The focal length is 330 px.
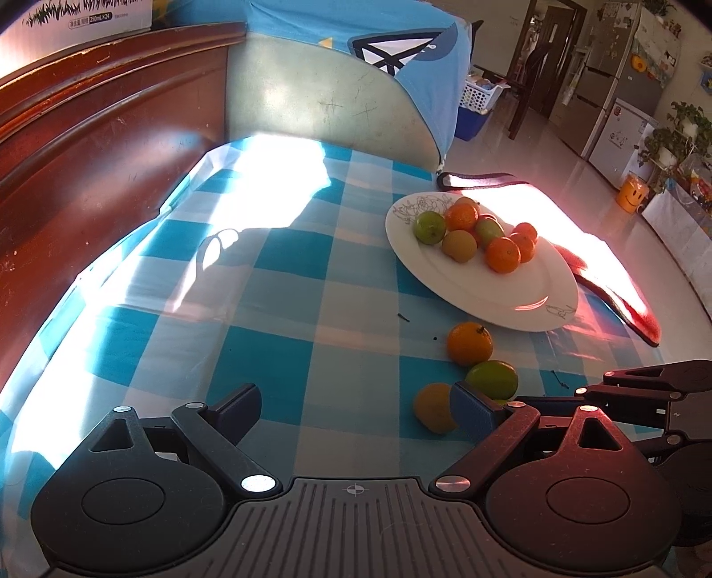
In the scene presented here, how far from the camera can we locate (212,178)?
1.099 ft

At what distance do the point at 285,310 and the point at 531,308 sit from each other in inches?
7.93

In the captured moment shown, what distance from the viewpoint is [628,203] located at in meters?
1.650

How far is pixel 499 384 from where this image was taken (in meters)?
0.186

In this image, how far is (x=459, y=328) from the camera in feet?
0.690

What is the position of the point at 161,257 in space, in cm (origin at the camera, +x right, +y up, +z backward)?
(-16.1, 4.1, -23.8)

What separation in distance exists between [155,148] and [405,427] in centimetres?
31.8

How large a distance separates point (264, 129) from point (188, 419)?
436 mm

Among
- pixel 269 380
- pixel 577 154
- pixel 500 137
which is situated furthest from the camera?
pixel 577 154

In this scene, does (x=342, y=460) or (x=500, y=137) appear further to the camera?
(x=500, y=137)

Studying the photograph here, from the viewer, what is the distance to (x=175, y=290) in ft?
0.714

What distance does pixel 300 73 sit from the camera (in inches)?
13.58

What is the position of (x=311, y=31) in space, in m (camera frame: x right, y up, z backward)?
(-0.056, 0.337, -0.300)

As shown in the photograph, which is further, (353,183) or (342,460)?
(353,183)

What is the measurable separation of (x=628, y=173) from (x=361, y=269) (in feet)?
8.941

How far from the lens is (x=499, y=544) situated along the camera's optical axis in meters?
0.041

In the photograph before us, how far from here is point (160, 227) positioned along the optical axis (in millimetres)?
264

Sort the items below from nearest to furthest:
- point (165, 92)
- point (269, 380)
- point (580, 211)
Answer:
1. point (269, 380)
2. point (165, 92)
3. point (580, 211)

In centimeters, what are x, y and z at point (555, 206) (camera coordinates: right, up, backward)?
(26.2, 13.3, -36.9)

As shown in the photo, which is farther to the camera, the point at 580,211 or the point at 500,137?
the point at 500,137

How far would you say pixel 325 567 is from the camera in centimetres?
3.9

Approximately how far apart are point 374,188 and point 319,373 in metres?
0.252

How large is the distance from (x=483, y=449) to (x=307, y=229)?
0.250m
